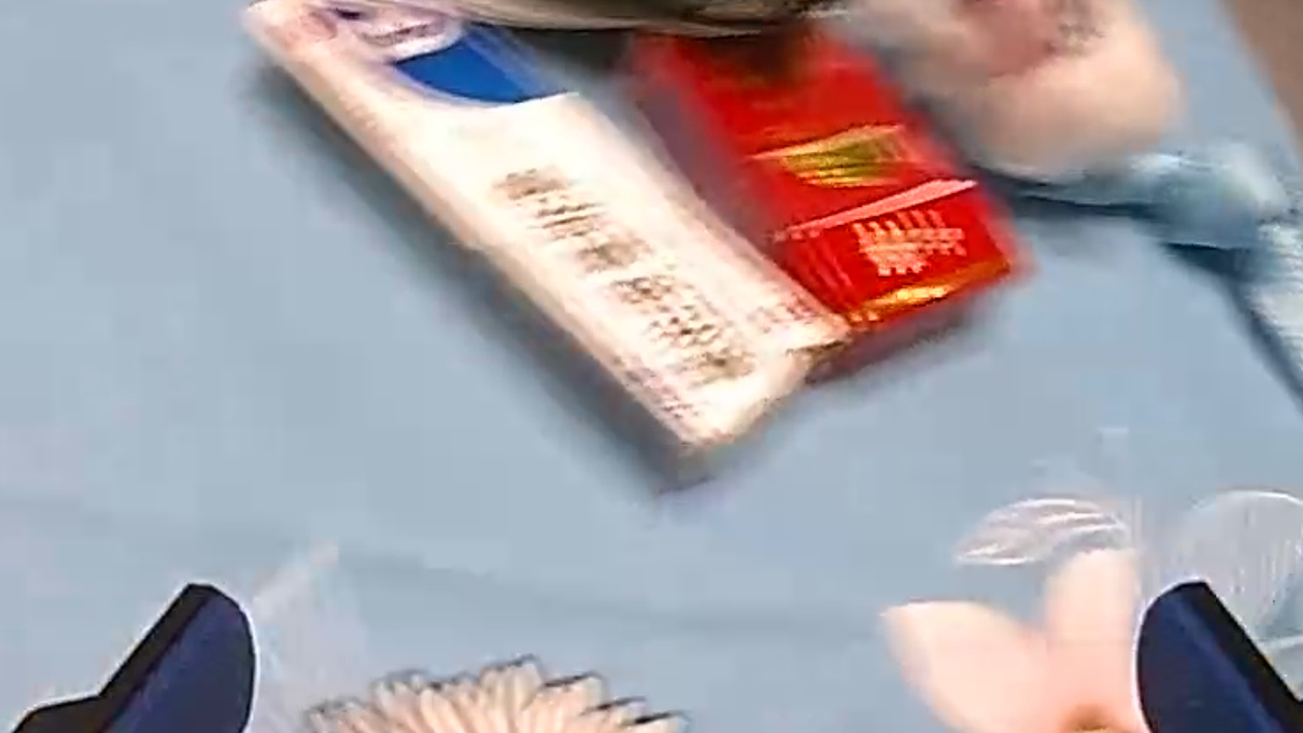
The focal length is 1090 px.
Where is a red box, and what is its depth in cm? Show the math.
Location: (788, 130)
Edge pixels: (713, 39), (948, 317)
Size in pixels = sqrt((948 - 713)**2 + (317 - 39)**2) = 364 px
Real size ~ 8.6 cm
Depth = focal length * real size / size in pixels = 1090 * 8.6 / 364 = 25.8 cm
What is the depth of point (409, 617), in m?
0.17
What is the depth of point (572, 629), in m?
0.18
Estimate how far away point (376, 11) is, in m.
0.23
